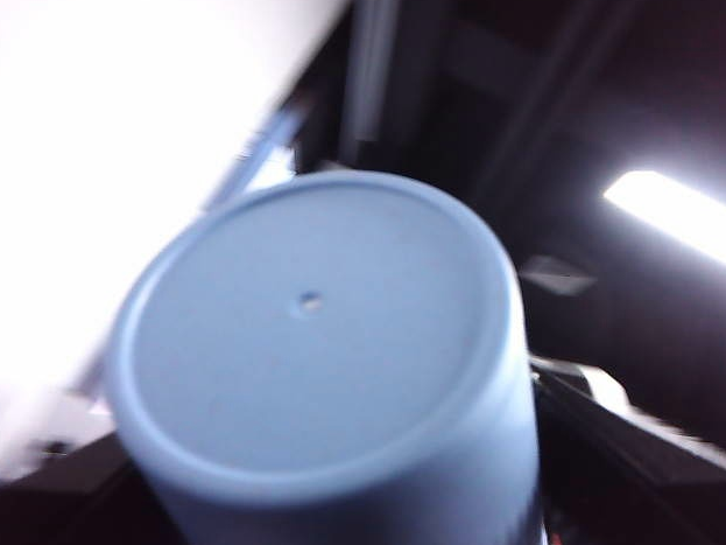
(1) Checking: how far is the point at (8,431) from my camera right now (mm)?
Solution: 1052 millimeters
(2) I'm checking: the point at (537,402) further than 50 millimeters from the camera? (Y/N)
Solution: Y
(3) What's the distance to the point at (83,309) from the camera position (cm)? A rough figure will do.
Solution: 119 centimeters
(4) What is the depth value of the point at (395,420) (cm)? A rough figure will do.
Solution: 7 centimeters
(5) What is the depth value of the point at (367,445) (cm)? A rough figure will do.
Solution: 7 centimeters
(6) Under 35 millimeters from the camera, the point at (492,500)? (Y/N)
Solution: N
